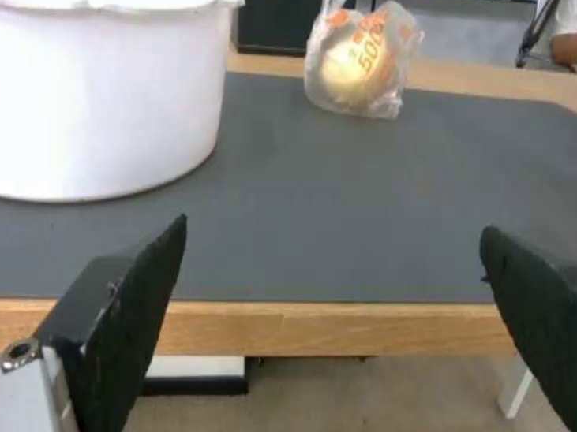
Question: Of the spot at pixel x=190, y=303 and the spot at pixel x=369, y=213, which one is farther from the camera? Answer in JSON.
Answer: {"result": "spot at pixel x=369, y=213"}

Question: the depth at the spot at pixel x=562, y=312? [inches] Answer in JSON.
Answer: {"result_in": 3.6}

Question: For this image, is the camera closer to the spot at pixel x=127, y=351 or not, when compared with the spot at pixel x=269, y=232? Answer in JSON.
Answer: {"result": true}

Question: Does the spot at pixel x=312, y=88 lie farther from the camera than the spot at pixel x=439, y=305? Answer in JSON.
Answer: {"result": true}

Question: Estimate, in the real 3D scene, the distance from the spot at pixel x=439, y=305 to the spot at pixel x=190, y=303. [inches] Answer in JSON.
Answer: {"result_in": 5.6}

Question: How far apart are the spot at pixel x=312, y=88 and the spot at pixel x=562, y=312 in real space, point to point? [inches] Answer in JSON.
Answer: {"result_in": 14.6}

